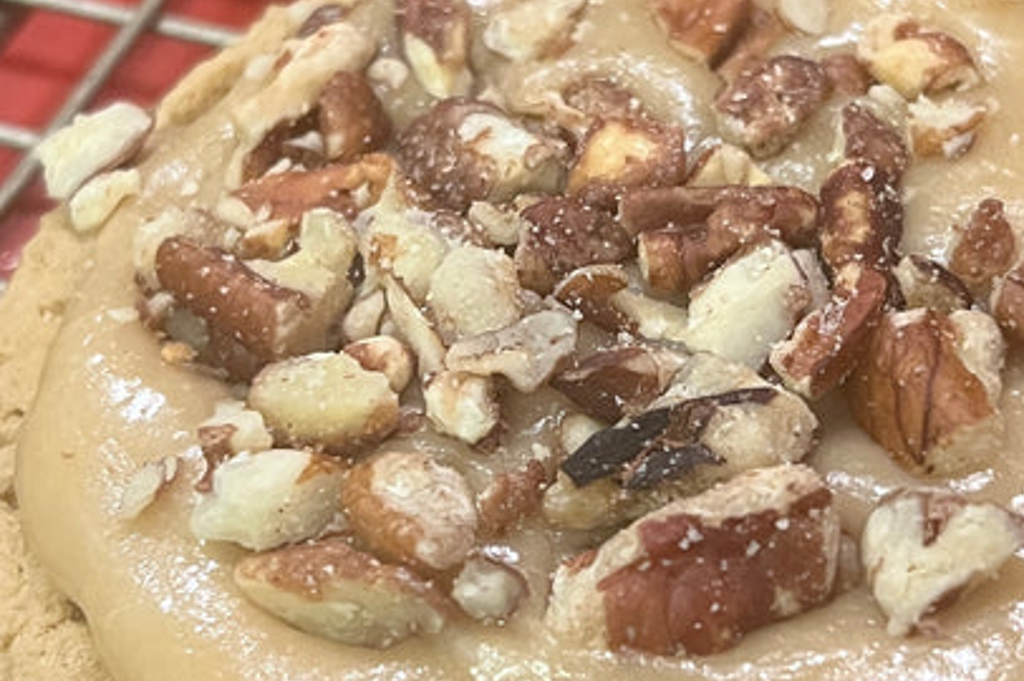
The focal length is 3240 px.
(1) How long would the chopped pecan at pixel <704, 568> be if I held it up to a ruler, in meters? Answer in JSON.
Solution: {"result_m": 0.02}
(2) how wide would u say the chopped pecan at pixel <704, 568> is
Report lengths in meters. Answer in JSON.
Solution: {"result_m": 0.01}
